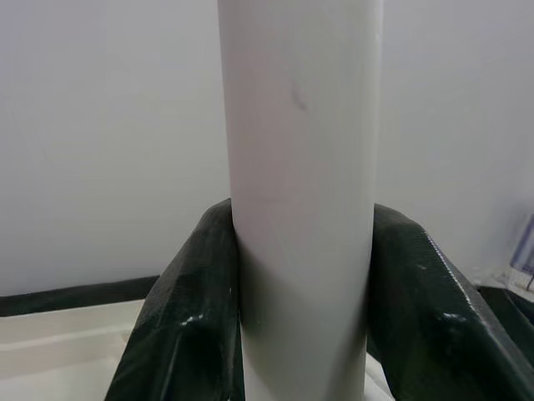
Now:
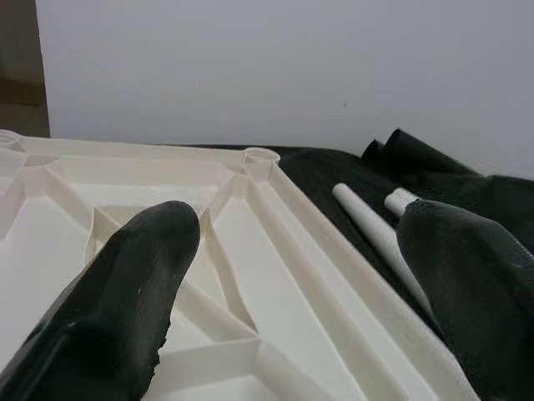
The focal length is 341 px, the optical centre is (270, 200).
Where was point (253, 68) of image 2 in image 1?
[173, 207]
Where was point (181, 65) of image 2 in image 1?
[87, 214]
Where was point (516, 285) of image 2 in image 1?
on the gripper
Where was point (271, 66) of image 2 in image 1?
[194, 201]
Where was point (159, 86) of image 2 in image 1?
[60, 240]
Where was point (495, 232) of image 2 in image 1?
on the gripper
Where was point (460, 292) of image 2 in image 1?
on the gripper
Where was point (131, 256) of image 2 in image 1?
on the gripper
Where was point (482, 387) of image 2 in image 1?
on the gripper
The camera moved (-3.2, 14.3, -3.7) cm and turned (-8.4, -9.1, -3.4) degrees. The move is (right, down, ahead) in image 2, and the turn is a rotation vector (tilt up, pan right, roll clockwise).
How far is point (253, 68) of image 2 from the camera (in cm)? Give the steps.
Match in image 1: (173, 207)
Lens distortion: small
With the camera's turn undone = (173, 207) rotated by (8.4, 9.1, 3.4) degrees = (230, 153)
Shift in y = 153 - 68 = 85 px
Pixels from centre = 153 - 200 = -47 px
Depth = (focal length * move down - pixels from centre * move ahead) / shift = (341 * 14.3 - (-47) * (-3.7)) / 85 = (4876.3 - 173.9) / 85 = 4702.4 / 85 = 55.3 cm
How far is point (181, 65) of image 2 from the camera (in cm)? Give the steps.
Match in image 1: (87, 214)
Lens distortion: small
With the camera's turn undone = (87, 214) rotated by (8.4, 9.1, 3.4) degrees = (152, 156)
Shift in y = 156 - 65 = 91 px
Pixels from centre = 156 - 200 = -44 px
Depth = (focal length * move down - pixels from centre * move ahead) / shift = (341 * 14.3 - (-44) * (-3.7)) / 91 = (4876.3 - 162.8) / 91 = 4713.5 / 91 = 51.8 cm
